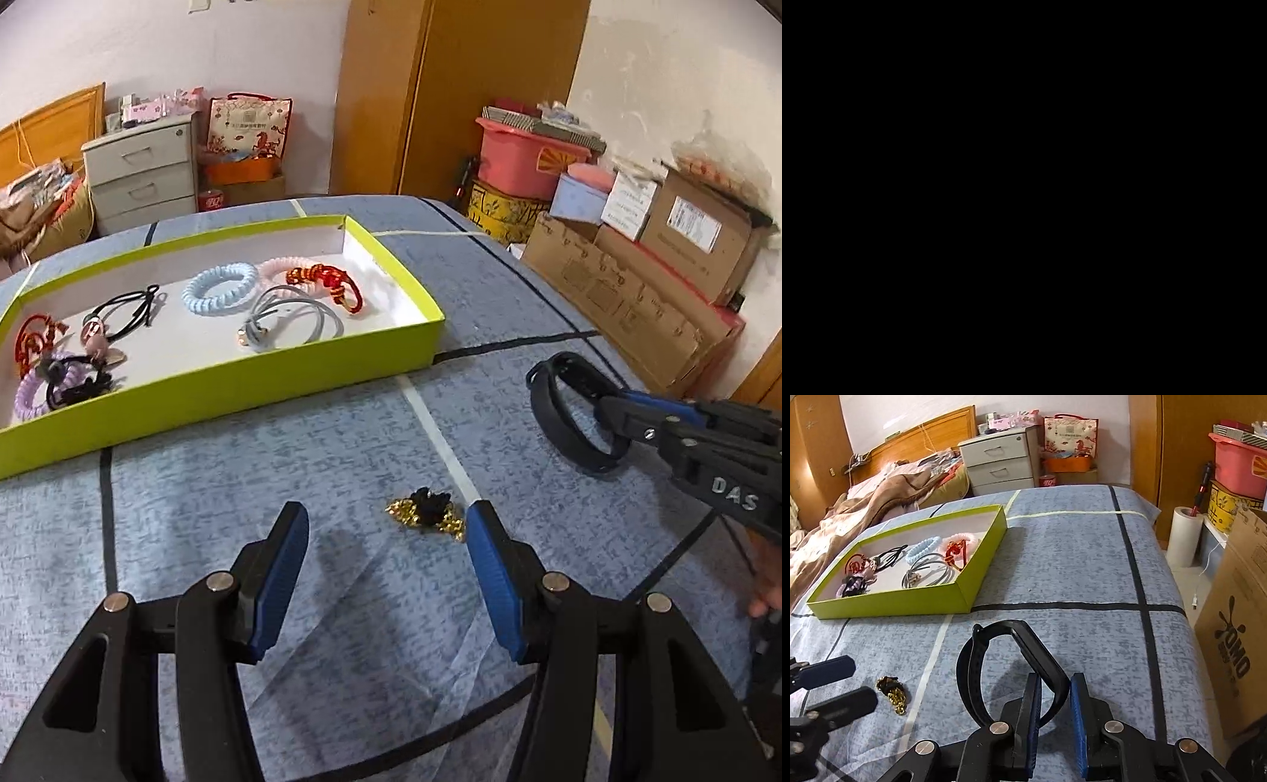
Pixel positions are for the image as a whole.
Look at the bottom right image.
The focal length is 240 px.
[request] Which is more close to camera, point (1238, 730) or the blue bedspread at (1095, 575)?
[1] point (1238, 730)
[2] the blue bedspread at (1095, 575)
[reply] 2
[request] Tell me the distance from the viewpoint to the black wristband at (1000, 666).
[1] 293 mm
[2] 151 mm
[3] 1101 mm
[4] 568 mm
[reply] 2
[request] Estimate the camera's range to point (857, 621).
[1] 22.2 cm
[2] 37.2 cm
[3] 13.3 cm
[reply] 1
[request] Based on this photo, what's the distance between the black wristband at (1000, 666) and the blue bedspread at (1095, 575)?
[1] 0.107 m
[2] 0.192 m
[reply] 1
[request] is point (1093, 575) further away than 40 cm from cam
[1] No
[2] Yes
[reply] 1
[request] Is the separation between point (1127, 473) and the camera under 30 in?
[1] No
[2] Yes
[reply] 1
